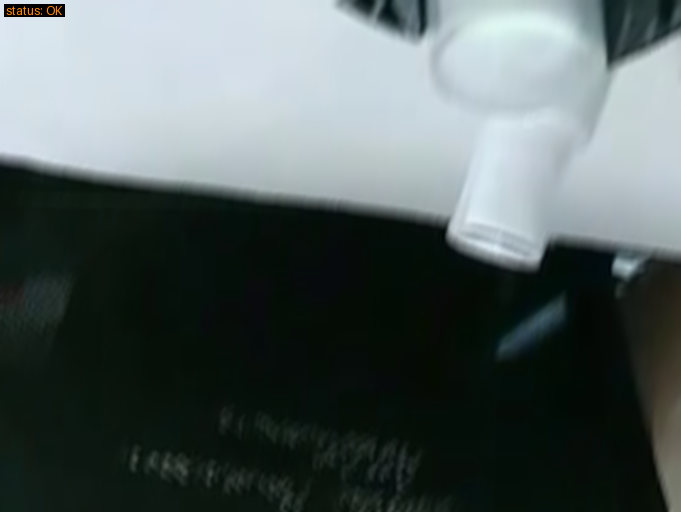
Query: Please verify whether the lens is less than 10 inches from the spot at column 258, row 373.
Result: no
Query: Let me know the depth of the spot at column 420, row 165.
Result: 18.5 inches
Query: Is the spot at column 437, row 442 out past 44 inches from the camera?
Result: no
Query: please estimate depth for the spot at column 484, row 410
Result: 23.4 inches
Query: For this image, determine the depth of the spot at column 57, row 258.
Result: 23.4 inches
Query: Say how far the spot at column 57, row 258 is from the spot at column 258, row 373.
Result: 4.7 inches
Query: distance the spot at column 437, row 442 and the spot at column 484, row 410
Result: 1.5 inches
